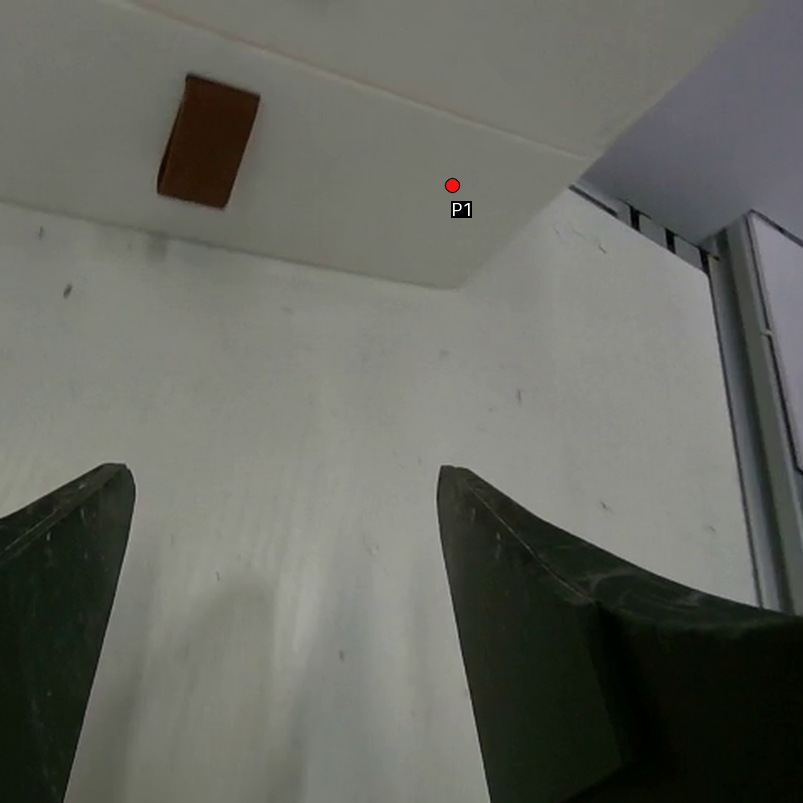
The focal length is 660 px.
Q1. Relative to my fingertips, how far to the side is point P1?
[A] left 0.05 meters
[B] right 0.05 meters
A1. [B] right 0.05 meters

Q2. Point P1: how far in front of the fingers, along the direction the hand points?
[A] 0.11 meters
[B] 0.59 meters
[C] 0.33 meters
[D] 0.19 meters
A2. [A] 0.11 meters

